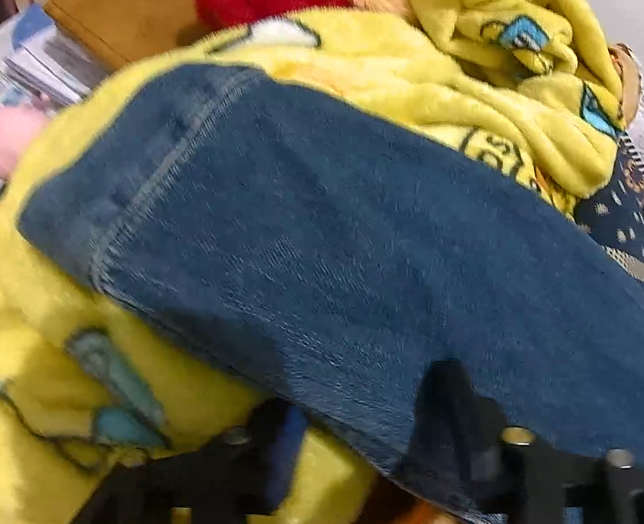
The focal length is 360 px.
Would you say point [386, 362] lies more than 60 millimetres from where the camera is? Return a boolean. true
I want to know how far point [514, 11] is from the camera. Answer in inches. 6.4 inches.
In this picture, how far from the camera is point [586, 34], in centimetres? I'd say 16.2 centimetres.
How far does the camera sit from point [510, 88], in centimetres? Looks like 19.3 centimetres.
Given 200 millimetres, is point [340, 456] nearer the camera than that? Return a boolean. true
